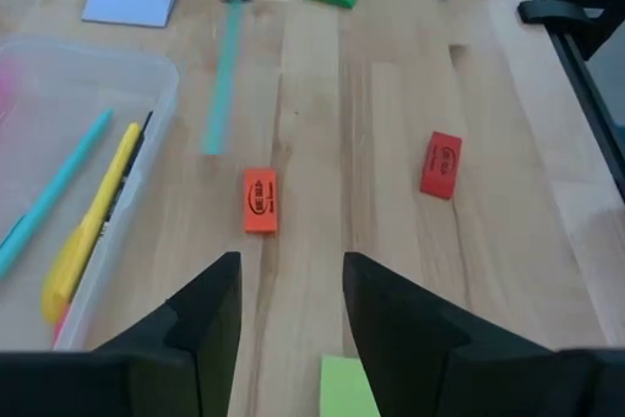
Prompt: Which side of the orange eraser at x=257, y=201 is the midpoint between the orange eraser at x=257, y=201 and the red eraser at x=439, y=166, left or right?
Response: right

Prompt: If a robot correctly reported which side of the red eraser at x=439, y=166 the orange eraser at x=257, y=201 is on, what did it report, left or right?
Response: left

